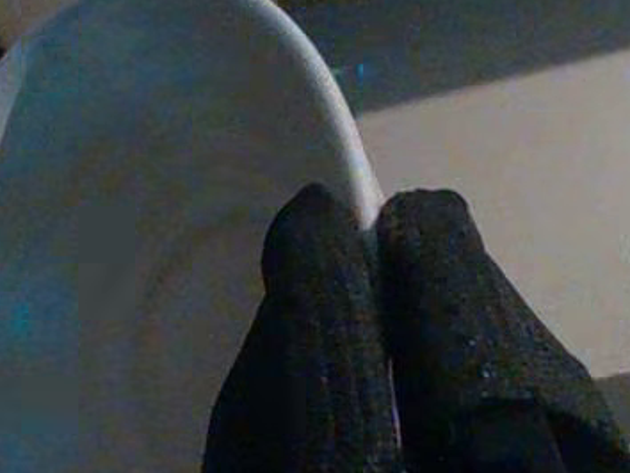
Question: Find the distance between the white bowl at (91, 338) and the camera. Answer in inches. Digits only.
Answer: 7.5

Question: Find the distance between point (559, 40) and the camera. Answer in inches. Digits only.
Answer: 25.7

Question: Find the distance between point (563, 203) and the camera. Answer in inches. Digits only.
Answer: 25.1

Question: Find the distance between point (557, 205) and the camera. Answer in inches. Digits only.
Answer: 25.1

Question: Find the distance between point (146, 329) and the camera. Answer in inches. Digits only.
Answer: 7.3

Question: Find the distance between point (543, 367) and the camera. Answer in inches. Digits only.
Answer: 2.6

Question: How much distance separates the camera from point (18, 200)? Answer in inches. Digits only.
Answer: 7.4

